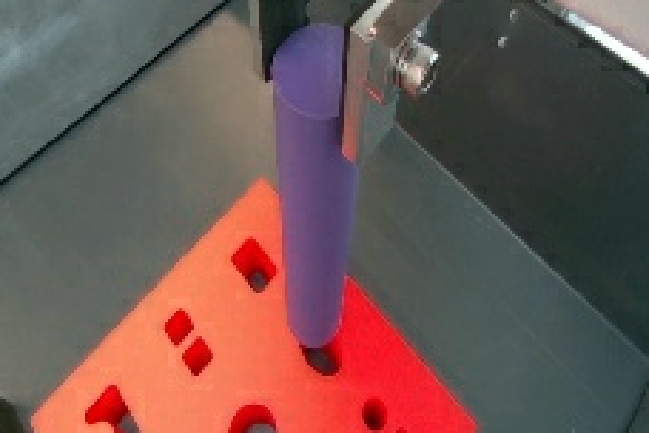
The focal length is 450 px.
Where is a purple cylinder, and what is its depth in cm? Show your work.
Location: (317, 186)
Opposite edges: (279, 187), (355, 182)
Size in the image = √((355 − 279)² + (187 − 182)²) = 76 px
True size ≈ 3.0 cm
Distance from the camera = focal length × true size / size in the image = 450 × 3.0 / 76 = 17.8 cm
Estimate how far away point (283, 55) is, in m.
0.151
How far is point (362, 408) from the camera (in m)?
0.319
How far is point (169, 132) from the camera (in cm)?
49.2
